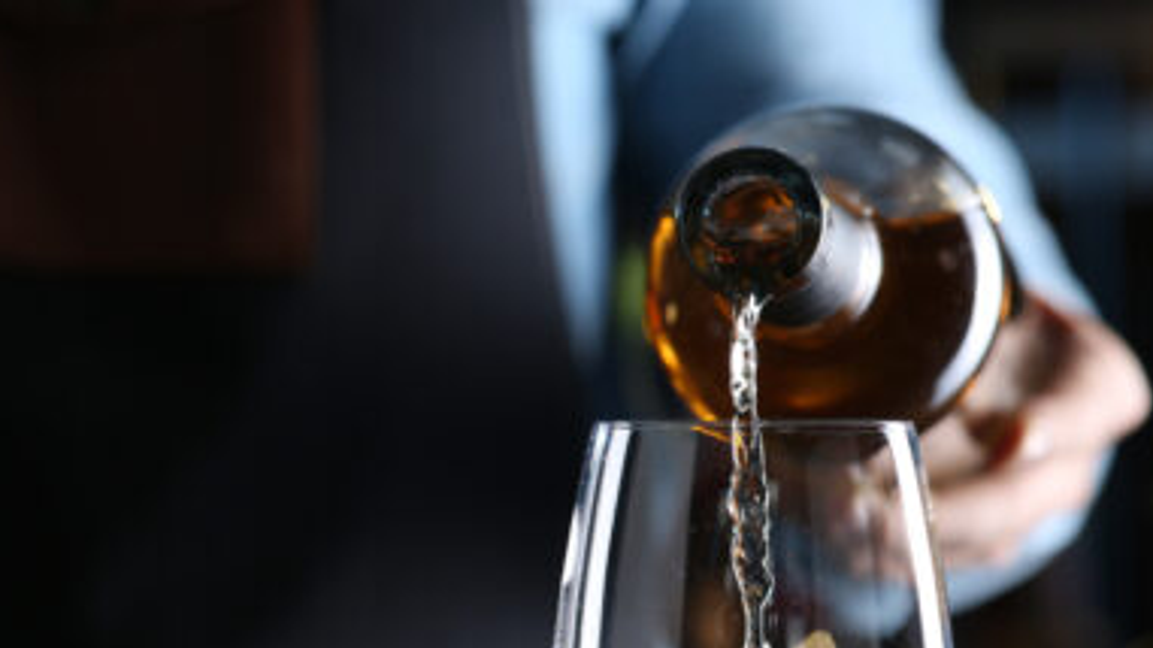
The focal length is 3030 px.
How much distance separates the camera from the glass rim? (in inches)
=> roughly 22.5 inches
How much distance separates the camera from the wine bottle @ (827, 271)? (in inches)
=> roughly 23.0 inches
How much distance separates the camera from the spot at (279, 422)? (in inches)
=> roughly 34.0 inches
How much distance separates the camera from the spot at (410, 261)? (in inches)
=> roughly 34.0 inches
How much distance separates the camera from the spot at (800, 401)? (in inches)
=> roughly 25.3 inches
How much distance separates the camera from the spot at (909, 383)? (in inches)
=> roughly 25.2 inches
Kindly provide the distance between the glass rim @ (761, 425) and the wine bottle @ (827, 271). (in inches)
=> roughly 1.4 inches
